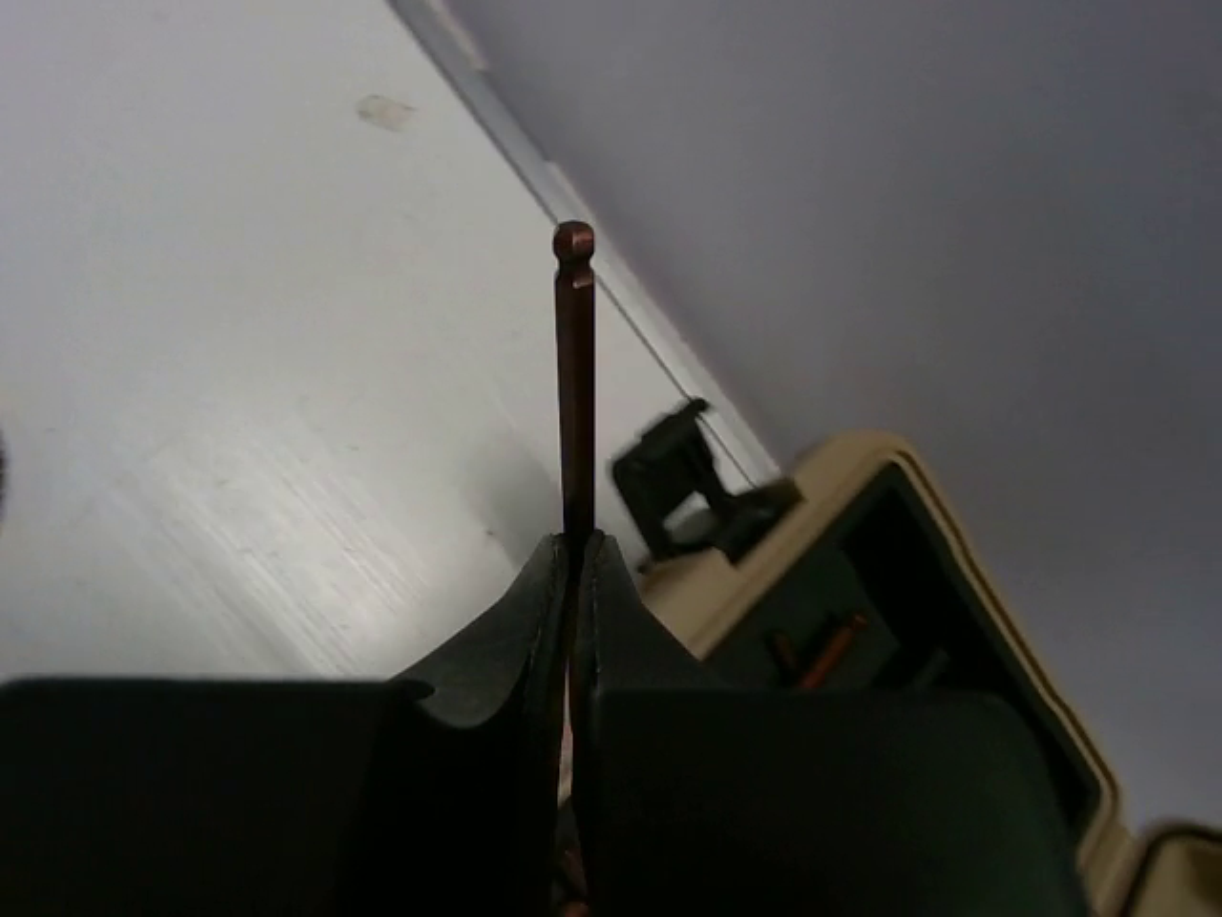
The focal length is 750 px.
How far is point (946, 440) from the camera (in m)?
0.439
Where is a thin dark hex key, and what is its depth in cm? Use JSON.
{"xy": [575, 237], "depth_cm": 10.3}
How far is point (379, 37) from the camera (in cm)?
46.3
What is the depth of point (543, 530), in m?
0.447
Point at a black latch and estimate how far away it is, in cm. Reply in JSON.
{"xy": [669, 467], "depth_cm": 32.3}
